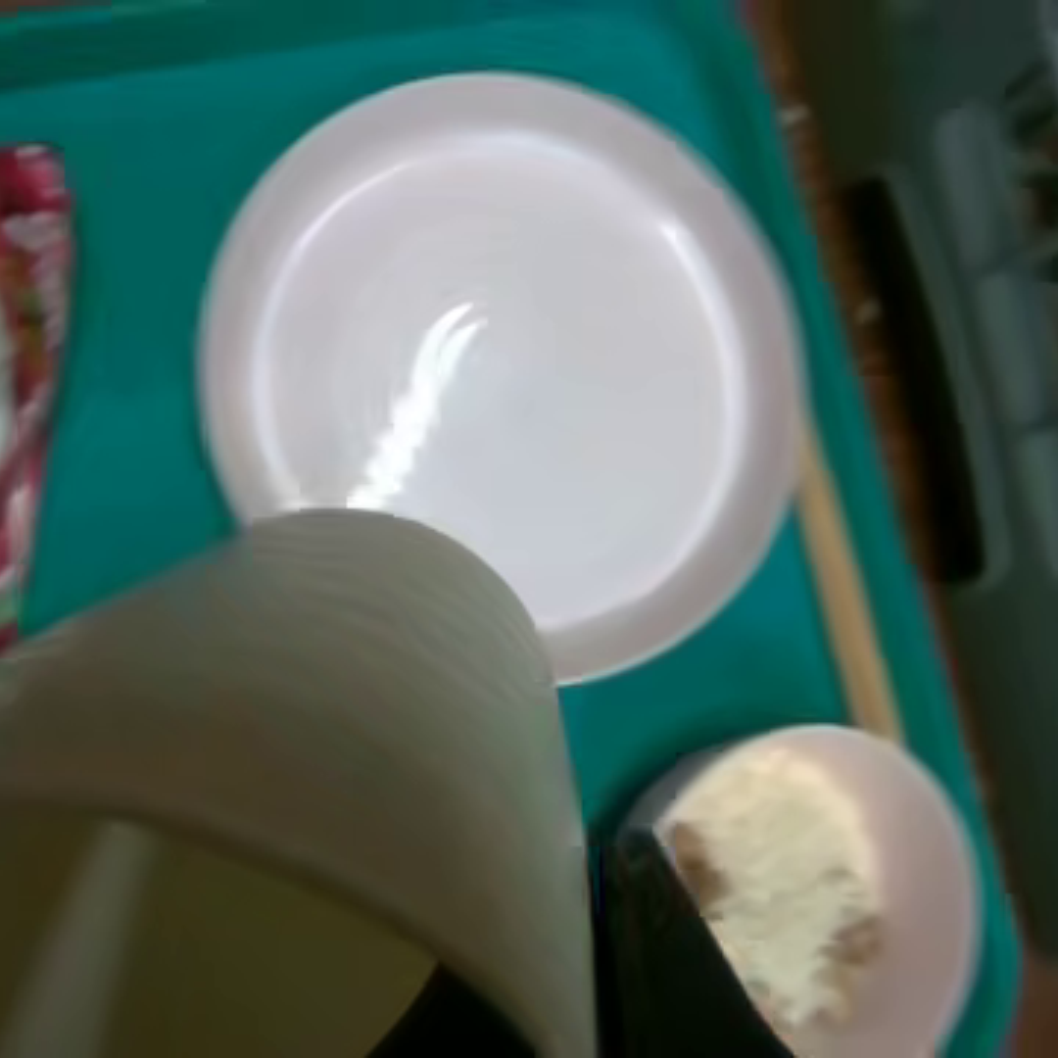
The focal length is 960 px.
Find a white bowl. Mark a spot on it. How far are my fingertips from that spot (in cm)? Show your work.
Where the fingertips would meet: pixel (575, 870), depth ≈ 9.5 cm
White bowl: pixel (501, 351), depth ≈ 30.5 cm
Forward = object depth − fingertip depth = 30.5 − 9.5 = 21.0 cm
Right of the fingertips ≈ -2.6 cm
Down from the fingertips ≈ -9.2 cm
Total distance = √(forward² + right² + down²) = √(21.0² + (-2.6)² + (-9.2)²) = 23.1 cm
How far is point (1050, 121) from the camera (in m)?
0.268
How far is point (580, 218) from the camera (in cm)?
31.5
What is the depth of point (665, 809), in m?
0.287
